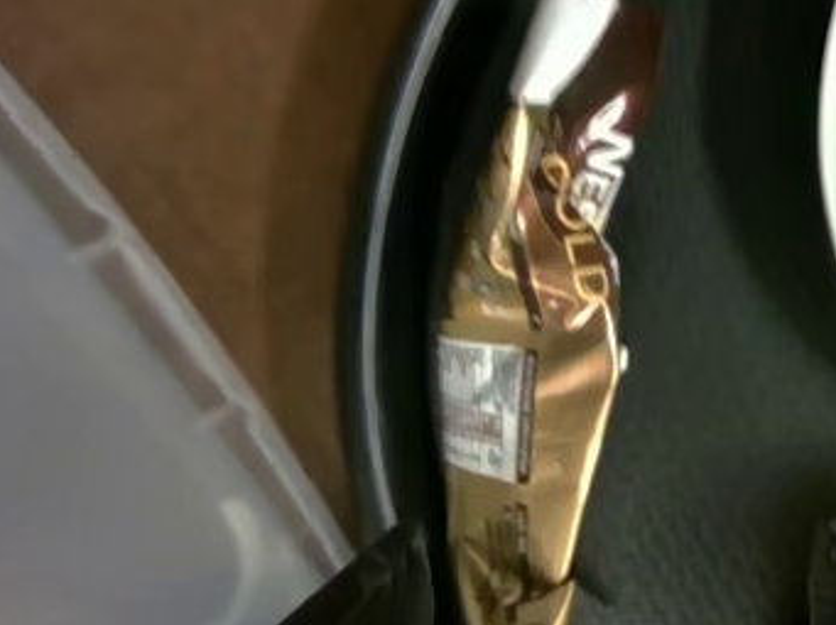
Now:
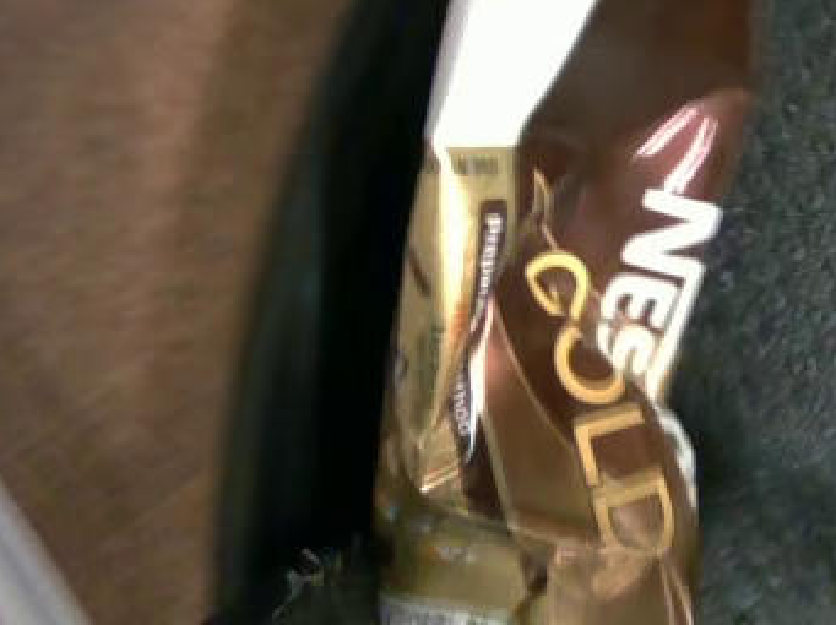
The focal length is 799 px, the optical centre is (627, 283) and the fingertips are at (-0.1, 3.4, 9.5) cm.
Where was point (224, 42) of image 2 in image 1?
[312, 24]
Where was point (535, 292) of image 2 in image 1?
[546, 174]
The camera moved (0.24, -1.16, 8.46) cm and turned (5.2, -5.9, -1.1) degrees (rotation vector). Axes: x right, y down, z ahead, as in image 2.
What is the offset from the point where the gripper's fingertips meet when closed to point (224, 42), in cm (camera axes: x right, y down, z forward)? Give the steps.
Match in image 1: (312, 24)
Lens distortion: small
With the camera's turn undone = (312, 24) rotated by (-5.2, 5.9, 1.1) degrees = (414, 104)
Shift in x = 414 − 224 = 190 px
Pixels from centre = 414 − 627 = -213 px
Depth = (focal length × move right − pixels from centre × move ahead) ÷ shift = (799 × 0.24 − (-213) × 8.46) ÷ 190 = (191.76 − (-1801.98)) ÷ 190 = 1993.74 ÷ 190 = 10.5 cm
Right of the camera = (x − centre x) × depth ÷ focal length = (224 − 627) × 10.5 ÷ 799 = -5.3 cm
Down from the camera = (y − centre y) × depth ÷ focal length = (42 − 283) × 10.5 ÷ 799 = -3.2 cm
Offset = (right, down, depth) − fingertips = (-5.3, -3.2, 10.5) − (-0.1, 3.4, 9.5) = (-5.2, -6.6, 1.0) cm
Between the fingers? no
